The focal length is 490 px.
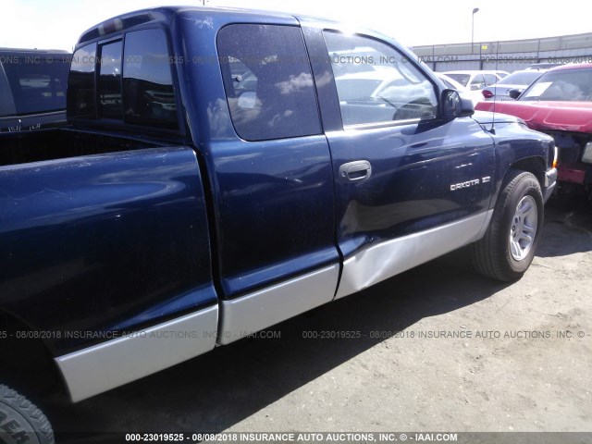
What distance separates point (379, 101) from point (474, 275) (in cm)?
201

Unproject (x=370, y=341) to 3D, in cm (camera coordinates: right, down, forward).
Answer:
(49, 79, 324)

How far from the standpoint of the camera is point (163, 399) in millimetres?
2682

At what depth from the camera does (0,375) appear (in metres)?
1.92

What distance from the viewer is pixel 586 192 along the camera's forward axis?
614cm

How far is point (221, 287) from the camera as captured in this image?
217cm

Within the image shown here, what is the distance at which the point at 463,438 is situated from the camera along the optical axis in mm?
2398

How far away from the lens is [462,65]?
30.2m

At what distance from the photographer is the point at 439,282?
4.11m

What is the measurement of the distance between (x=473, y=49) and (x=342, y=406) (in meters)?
42.2

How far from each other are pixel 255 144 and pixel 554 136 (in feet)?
14.4

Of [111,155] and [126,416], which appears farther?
[126,416]

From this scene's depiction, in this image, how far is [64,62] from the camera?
5.76m

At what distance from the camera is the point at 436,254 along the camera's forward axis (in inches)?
132

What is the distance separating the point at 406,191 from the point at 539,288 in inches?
73.2

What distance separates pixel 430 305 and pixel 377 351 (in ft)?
2.58

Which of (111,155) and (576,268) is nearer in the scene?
(111,155)

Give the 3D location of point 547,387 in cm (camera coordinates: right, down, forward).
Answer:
(142, 94, 278)

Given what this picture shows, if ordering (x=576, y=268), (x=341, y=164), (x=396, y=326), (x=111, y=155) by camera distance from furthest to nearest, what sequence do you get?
(x=576, y=268), (x=396, y=326), (x=341, y=164), (x=111, y=155)

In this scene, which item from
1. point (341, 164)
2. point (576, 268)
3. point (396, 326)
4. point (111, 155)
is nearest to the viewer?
point (111, 155)

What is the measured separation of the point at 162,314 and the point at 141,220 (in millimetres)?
398

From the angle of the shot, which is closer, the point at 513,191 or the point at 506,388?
the point at 506,388

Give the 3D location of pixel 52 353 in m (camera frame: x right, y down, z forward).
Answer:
(-0.88, 0.47, 1.77)
